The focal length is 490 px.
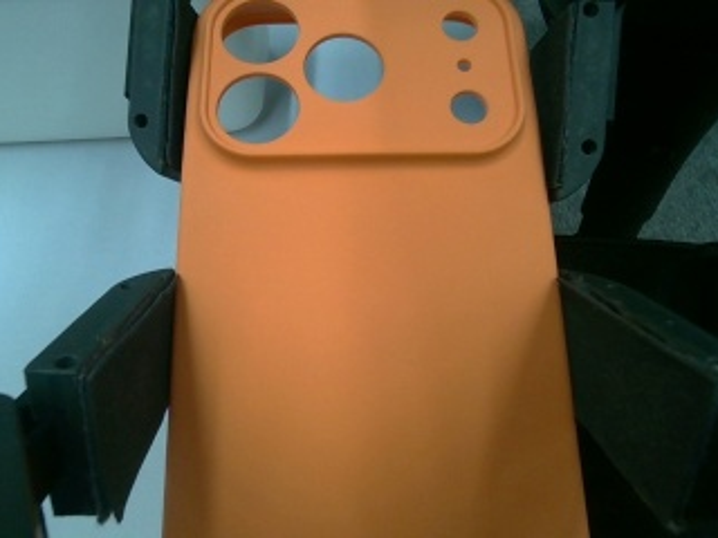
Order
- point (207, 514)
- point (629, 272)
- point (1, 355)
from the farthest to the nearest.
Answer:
point (629, 272), point (1, 355), point (207, 514)

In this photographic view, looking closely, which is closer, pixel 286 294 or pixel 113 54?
pixel 286 294

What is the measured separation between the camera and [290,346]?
8.7cm

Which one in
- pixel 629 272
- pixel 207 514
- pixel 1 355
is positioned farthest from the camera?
pixel 629 272

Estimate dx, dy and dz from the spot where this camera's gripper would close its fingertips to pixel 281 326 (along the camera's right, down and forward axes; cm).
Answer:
(-1.3, 0.3, -2.7)

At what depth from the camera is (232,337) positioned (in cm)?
8.6

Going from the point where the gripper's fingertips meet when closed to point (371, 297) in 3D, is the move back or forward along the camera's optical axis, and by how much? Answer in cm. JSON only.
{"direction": "back", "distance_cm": 2.4}

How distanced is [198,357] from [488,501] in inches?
2.19

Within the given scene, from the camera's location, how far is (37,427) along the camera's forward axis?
0.057 meters

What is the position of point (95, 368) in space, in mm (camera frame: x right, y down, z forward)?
(-34, 13, 59)

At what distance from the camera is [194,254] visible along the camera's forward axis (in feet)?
0.290

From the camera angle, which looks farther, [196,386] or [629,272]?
[629,272]

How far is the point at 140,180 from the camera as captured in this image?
0.256 metres

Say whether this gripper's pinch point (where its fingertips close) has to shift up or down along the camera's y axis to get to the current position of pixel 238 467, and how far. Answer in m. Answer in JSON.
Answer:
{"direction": "down", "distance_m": 0.027}

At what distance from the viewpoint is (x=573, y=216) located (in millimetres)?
1037

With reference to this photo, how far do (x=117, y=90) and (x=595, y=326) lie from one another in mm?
240

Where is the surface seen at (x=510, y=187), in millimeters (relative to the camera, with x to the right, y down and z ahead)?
(28, -15, 95)

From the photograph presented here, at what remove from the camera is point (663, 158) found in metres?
0.411

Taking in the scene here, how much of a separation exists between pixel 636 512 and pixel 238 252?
231 millimetres

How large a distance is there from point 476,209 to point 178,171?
5.9cm

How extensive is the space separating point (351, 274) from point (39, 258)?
215 mm

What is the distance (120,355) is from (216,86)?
57mm

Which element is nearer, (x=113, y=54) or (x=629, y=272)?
(x=113, y=54)

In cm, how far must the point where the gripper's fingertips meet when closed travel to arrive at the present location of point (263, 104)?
19.8

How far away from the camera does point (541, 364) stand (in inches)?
3.51

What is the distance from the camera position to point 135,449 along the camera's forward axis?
2.80 inches

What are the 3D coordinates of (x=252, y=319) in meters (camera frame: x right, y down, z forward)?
(-0.020, 0.009, 0.087)
